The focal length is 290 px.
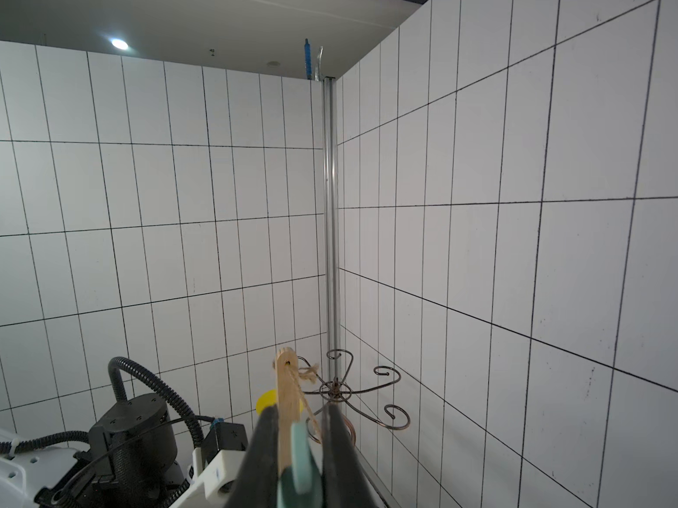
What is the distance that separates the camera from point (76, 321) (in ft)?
1.846

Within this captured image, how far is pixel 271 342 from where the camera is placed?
804mm

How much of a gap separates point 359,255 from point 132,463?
0.590m

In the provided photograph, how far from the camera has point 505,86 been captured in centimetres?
40.8

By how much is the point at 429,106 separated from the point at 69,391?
904 mm

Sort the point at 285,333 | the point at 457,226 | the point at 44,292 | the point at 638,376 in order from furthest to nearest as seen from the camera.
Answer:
the point at 285,333
the point at 44,292
the point at 457,226
the point at 638,376

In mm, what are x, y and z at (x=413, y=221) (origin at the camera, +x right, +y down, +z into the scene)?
(136, -58, 575)

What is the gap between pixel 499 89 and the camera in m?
0.415

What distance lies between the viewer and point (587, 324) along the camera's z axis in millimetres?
357

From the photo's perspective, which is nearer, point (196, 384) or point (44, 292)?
point (44, 292)

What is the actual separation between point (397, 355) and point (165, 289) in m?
0.551

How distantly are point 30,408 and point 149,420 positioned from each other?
22.28 inches

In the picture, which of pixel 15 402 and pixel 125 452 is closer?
pixel 125 452

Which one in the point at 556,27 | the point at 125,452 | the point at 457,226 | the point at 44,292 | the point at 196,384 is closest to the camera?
the point at 125,452

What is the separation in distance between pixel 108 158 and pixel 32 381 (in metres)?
0.469

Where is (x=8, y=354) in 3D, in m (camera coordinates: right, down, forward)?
(-0.673, 0.191, 0.507)

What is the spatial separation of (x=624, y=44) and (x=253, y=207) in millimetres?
651

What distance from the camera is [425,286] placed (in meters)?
0.565

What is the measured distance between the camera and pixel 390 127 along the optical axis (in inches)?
24.15

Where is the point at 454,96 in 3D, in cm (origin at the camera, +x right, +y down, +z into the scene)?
(17.2, -22.4, 47.6)

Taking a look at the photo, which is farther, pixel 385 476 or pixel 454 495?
pixel 385 476

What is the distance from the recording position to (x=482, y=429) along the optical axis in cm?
48.7

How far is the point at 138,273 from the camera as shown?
61.6 centimetres
